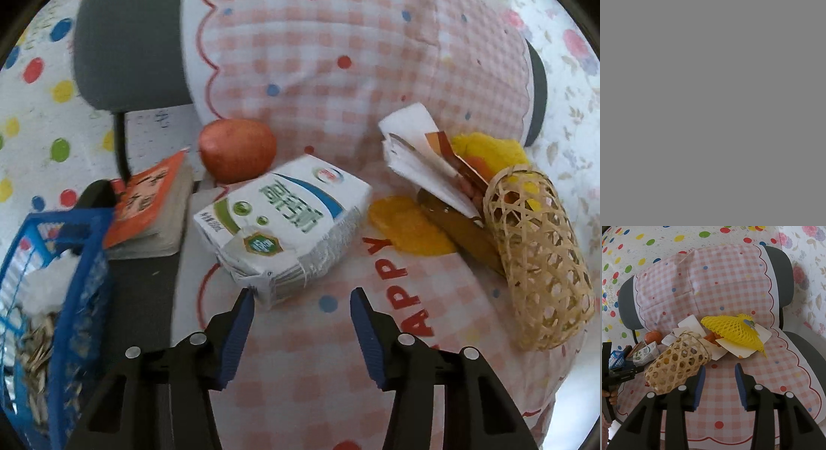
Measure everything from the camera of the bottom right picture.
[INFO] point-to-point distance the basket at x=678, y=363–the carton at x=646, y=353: 21.1 centimetres
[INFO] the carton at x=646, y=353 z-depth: 30.6 centimetres
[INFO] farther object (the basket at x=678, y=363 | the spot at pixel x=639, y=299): the spot at pixel x=639, y=299
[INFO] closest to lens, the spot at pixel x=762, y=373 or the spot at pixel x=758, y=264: the spot at pixel x=762, y=373
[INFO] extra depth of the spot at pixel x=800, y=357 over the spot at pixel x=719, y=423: 7.7 centimetres
